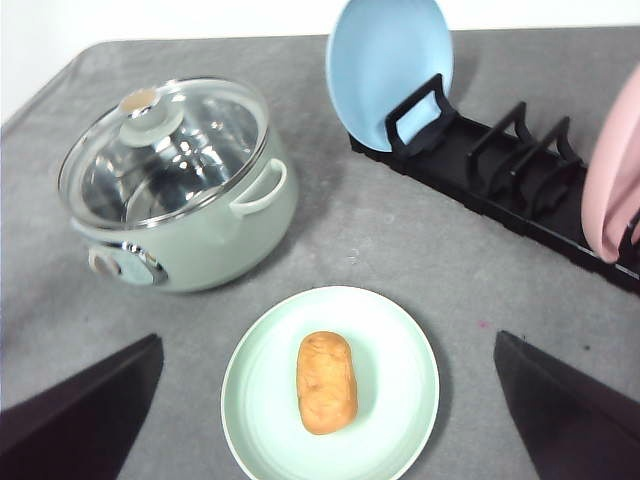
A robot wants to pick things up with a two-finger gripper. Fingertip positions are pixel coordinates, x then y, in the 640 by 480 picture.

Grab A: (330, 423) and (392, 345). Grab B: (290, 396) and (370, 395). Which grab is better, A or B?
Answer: B

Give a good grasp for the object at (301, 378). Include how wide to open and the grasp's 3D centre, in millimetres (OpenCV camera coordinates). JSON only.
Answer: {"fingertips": [[290, 390], [369, 377]], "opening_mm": 73, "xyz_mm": [1, 132, 412]}

